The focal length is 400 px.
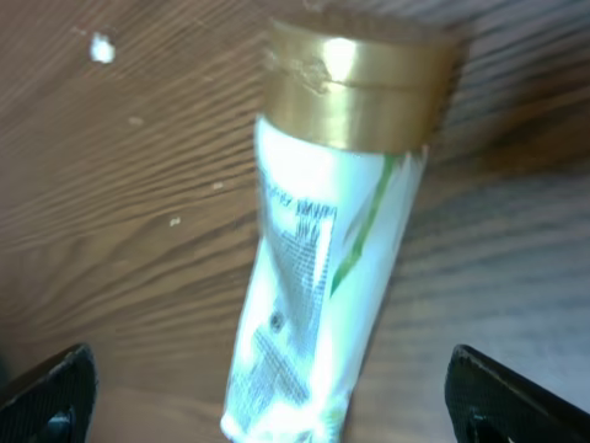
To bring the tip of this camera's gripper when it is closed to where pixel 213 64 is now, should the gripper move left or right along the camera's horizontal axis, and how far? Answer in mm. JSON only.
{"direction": "left", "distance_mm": 27}

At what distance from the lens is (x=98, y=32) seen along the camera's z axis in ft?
0.604

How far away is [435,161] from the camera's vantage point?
135mm

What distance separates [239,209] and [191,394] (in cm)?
14.0

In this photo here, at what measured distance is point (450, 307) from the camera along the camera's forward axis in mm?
151

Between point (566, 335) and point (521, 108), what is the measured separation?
0.247ft

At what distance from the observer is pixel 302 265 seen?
12.1cm

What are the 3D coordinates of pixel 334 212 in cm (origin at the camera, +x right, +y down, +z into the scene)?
(1.1, -0.3, 11.0)

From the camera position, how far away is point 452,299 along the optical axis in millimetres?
149

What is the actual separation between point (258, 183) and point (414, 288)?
7.6cm

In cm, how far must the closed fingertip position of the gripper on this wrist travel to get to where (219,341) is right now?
13.3

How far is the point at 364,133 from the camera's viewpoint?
10.1cm

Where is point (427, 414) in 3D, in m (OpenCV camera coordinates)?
(0.056, 0.081, 0.172)

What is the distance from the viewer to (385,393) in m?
0.178

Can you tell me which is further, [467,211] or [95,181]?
[95,181]

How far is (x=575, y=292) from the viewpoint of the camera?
0.426 feet

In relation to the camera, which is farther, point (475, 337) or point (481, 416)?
point (475, 337)

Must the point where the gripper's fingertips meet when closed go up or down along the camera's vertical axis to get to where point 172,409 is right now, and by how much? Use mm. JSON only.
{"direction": "down", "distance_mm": 94}

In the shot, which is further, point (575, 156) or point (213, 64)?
point (213, 64)

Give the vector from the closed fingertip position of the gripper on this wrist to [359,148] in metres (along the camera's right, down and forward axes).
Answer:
(0.023, -0.053, 0.008)

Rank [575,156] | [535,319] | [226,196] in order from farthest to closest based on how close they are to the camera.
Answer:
[226,196] > [535,319] > [575,156]

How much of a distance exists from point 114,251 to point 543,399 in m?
0.227

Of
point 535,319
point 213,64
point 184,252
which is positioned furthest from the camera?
point 184,252

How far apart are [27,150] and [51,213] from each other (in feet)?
0.141

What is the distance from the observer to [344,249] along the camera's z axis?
4.56 inches

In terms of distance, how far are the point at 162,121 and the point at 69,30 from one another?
72 millimetres

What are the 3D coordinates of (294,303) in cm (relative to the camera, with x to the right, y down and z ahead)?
(0.0, 2.7, 13.2)
